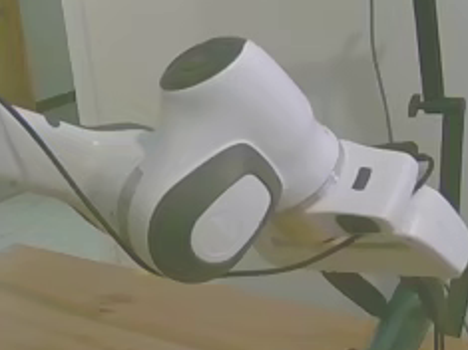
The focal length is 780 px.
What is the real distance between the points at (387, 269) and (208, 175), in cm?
20.7
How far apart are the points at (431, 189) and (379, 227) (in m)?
0.056
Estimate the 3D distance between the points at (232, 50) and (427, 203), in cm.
19.0
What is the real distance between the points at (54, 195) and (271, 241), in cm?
21.1
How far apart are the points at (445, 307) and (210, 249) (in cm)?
27.1
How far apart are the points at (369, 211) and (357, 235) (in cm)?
3.7
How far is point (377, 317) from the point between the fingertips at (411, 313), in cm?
3.2
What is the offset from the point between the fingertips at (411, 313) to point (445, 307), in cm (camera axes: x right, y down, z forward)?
1.5, -1.3, -4.0
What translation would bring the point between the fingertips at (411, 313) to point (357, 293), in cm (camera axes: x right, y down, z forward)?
-5.0, -1.9, -0.1
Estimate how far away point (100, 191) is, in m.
0.607
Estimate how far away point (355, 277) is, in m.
0.724
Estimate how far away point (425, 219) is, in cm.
57.8
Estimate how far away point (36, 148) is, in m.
0.599
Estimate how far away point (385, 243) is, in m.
0.617
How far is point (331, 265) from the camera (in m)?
0.685
